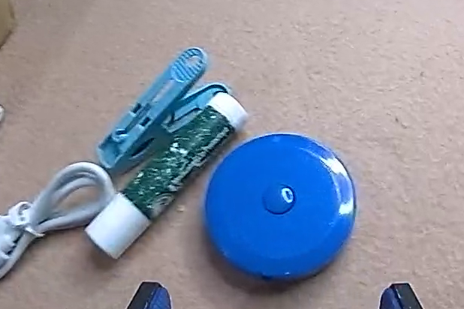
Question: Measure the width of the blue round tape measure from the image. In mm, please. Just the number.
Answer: 48

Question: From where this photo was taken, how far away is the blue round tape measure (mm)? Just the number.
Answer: 149

